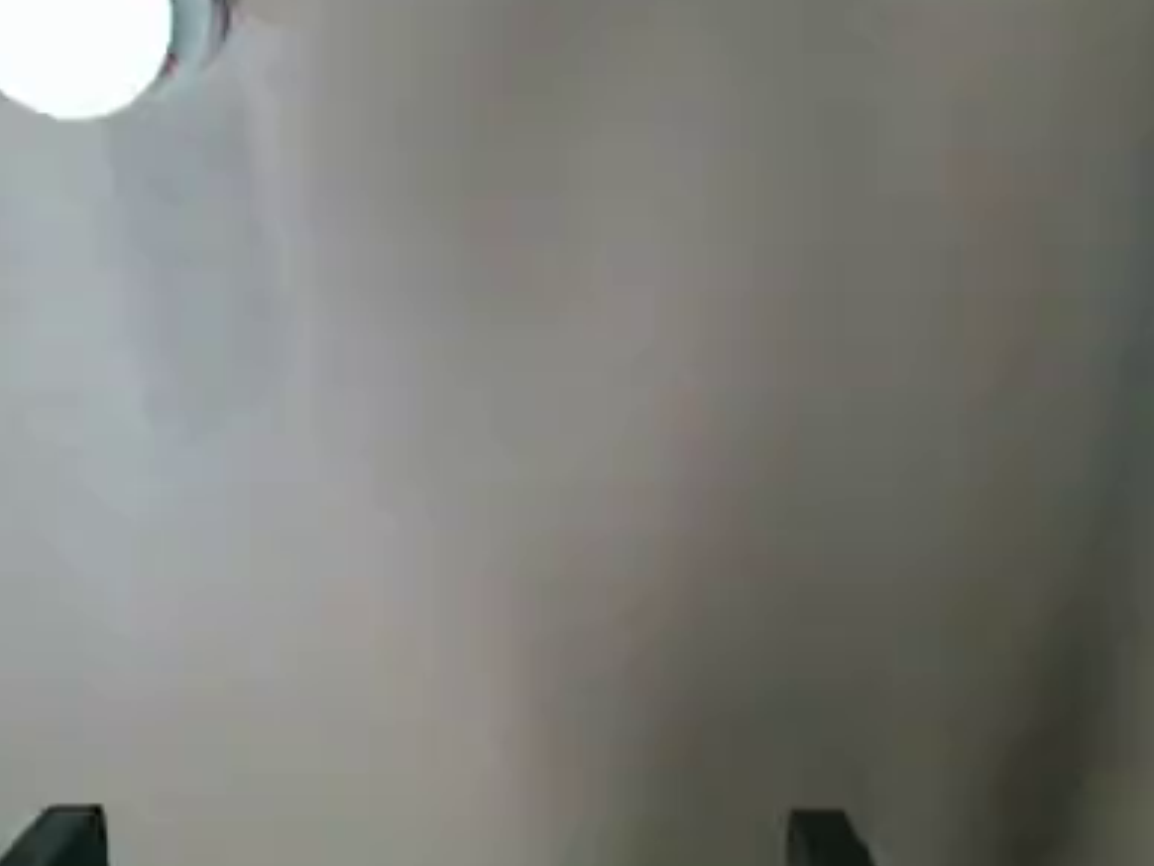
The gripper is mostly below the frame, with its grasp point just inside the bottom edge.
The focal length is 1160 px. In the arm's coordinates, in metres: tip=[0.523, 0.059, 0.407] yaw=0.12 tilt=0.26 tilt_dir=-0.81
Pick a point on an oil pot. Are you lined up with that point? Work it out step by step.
Oil pot: pixel (69, 4)
Where the gripper would land: (374, 273)
Gap right in the picture ≈ -0.085 m
Gap up in the picture ≈ 0.112 m
Picture right, in the arm's axes = (cos(yaw), sin(yaw)) = (cos(0.12), sin(0.12)) = (0.993, 0.120)
Picture up, in the arm's axes = (-sin(yaw), cos(yaw)) = (-0.120, 0.993)
Move = gap right × picture right + gap up × picture up = -0.085 × (0.993, 0.120) + 0.112 × (-0.120, 0.993) = (-0.098, 0.101) m
Target = tip + move = (0.523, 0.059) + (-0.098, 0.101) = (0.425, 0.160) m
Length of the move = √((-0.098)² + 0.101²) = 0.141 m
Lined up (within 0.02 m)? 0.141 ≥ 0.02, so no
